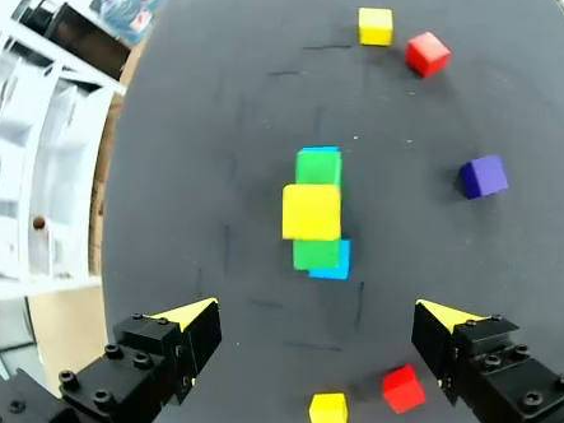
Q1. Scanning this photo from top to bottom, which do you reach first, the yellow cube near (310, 205) or the red plastic cube near (402, 391)?
A1. The yellow cube

Q2. A curtain drawn across the picture starting from the right side would cover which first, the red plastic cube near (402, 391) or the green cube near (312, 254)?
A2. The red plastic cube

Q3. Starting at the purple cube near (483, 175) and applying the offset to the yellow cube near (310, 205) twice, on which side of the yellow cube near (310, 205) do you land, right or left?
A3. Left

Q4. Suppose the yellow cube near (310, 205) is centered in the frame; which way should the camera turn to center the purple cube near (483, 175) instead, left or right?
A4. Right

Q5. If you widened the canvas to add room next to the red plastic cube near (402, 391) on the side away from the green cube near (312, 254), which edge would you extend, left or right?
A5. Right

Q6. If a level laser beam moves downward across the image from its top, which of the green cube near (312, 254) or the purple cube near (483, 175) does it cross first?
A6. The purple cube

